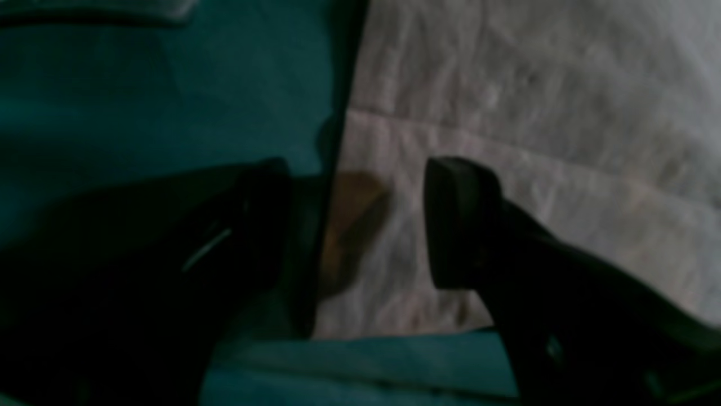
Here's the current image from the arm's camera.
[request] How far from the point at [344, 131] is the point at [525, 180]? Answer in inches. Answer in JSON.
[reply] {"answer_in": 3.2}
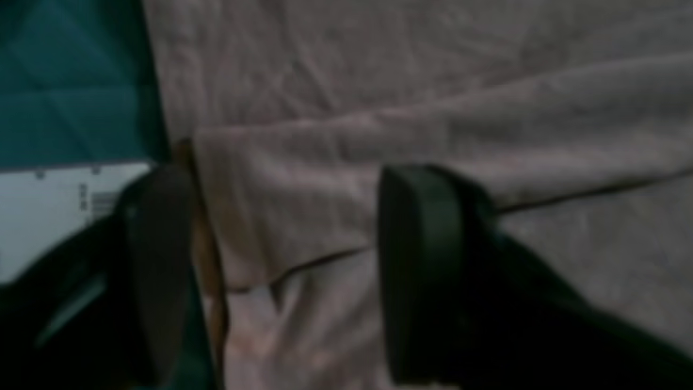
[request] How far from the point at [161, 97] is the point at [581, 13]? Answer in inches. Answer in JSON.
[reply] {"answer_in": 7.0}
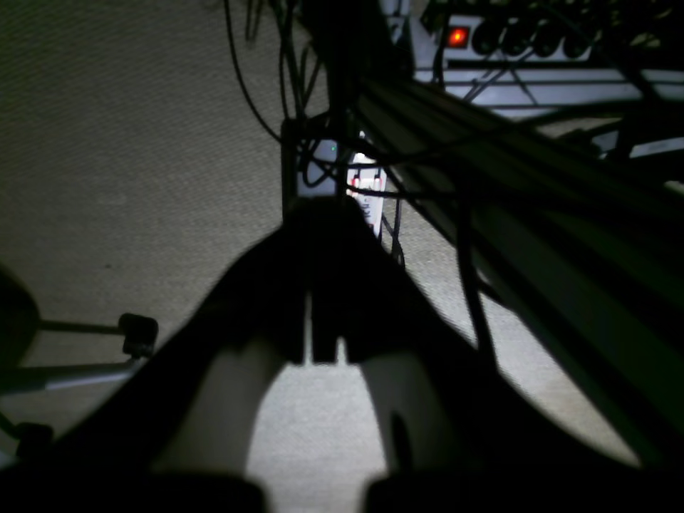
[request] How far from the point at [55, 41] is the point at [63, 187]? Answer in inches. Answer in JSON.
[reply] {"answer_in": 8.1}
